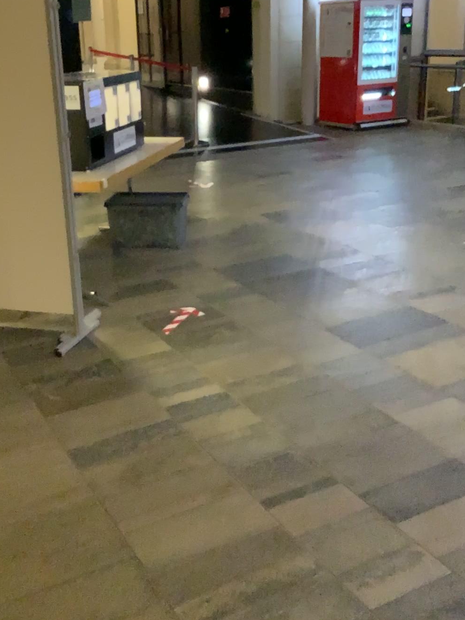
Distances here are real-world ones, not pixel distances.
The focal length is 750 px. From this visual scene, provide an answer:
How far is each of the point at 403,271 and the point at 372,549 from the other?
267 cm

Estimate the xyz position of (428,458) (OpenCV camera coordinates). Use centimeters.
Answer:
(70, 53, 279)

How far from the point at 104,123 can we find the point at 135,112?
0.28m

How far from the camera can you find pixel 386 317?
13.3 ft

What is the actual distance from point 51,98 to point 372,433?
2071 millimetres

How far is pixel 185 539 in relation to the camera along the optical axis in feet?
7.85

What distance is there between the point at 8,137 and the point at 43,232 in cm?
50

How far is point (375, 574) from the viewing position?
2.24 meters

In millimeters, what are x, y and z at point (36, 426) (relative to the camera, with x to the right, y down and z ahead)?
(-787, 468, 3047)

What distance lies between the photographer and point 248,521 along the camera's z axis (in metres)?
2.47

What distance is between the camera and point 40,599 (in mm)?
2156

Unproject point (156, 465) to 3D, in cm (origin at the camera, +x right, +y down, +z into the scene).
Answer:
(-28, 56, 278)

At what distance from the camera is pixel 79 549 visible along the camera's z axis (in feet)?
7.71

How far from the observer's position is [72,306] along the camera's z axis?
3.88m

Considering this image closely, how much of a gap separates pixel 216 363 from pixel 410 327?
3.43 ft

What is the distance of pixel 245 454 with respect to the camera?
9.30ft

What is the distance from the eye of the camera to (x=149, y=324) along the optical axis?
4.04m
